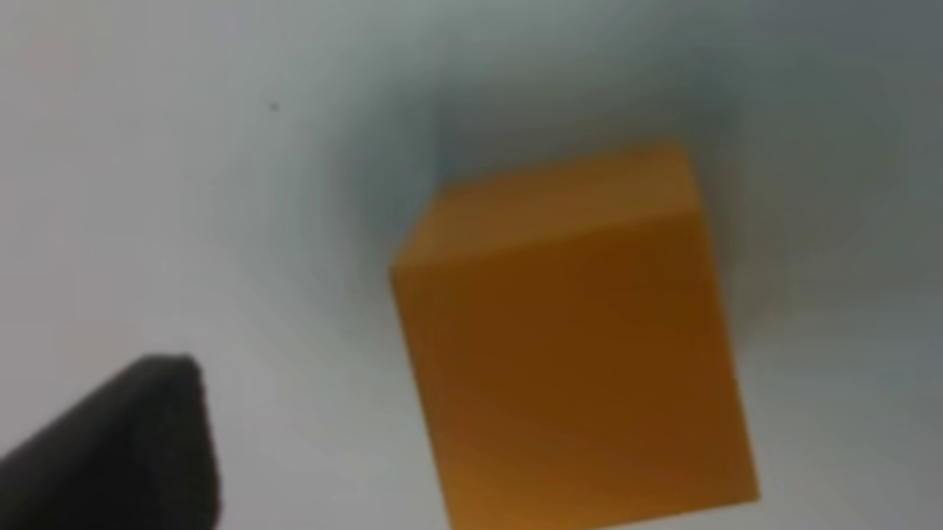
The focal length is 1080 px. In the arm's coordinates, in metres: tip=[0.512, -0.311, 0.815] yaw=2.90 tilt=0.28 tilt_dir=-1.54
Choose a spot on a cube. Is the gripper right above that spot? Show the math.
Cube: pixel (576, 346)
Going straight down, the gripper lands at: (594, 371)
Offset right in the image ≈ -0.002 m
Offset up in the image ≈ 0.004 m
Image right, in the arm's axes = (cos(yaw), sin(yaw)) = (cos(2.90), sin(2.90)) = (-0.971, 0.239)
Image up, in the arm's axes = (-sin(yaw), cos(yaw)) = (-0.239, -0.971)
Move = offset right × image right + offset up × image up = -0.002 × (-0.971, 0.239) + 0.004 × (-0.239, -0.971) = (0.001, -0.004) m
New position = tip + move = (0.512, -0.311) + (0.001, -0.004) = (0.513, -0.315) m
Distance to move = √(0.001² + (-0.004)²) = 0.004 m
Lined up (within 0.02 m)? 0.004 < 0.02, so yes
